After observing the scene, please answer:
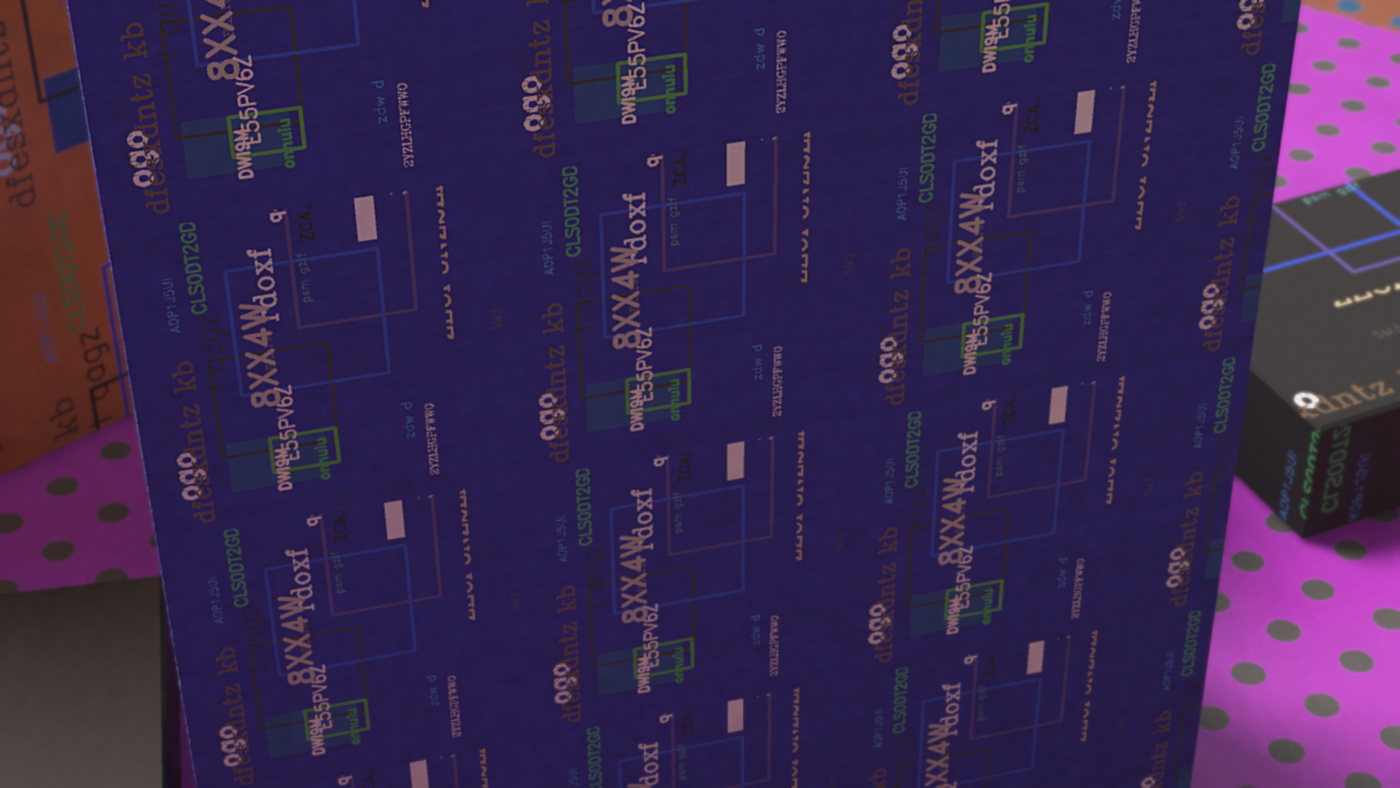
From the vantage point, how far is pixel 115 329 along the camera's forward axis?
0.561 meters

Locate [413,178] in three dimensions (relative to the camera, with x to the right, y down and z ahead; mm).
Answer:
(-38, -29, 348)

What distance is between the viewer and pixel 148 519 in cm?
54.6

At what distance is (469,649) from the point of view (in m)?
0.398

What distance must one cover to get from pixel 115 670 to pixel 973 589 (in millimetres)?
158

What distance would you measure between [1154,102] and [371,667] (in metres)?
0.142

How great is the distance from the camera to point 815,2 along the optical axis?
350mm

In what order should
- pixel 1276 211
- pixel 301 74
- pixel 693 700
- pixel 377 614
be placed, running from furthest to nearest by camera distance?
1. pixel 1276 211
2. pixel 693 700
3. pixel 377 614
4. pixel 301 74

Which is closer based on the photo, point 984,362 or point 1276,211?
point 984,362

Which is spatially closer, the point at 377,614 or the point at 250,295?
the point at 250,295

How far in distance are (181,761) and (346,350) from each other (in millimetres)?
154

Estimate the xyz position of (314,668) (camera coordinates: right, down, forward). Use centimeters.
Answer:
(-5.7, 4.1, 39.2)

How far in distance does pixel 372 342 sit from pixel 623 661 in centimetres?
7.5

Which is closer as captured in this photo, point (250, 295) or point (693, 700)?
point (250, 295)

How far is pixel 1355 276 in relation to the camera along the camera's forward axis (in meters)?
0.564

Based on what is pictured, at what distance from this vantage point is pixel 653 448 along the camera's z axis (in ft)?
1.264

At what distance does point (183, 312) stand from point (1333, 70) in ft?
1.398

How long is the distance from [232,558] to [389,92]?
0.077 m

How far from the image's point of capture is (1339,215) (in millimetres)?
584

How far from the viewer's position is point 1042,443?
405mm

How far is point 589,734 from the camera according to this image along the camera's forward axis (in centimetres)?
41.5

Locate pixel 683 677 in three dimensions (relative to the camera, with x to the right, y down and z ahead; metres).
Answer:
(-0.003, 0.045, 0.413)

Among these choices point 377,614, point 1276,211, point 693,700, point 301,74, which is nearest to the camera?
point 301,74
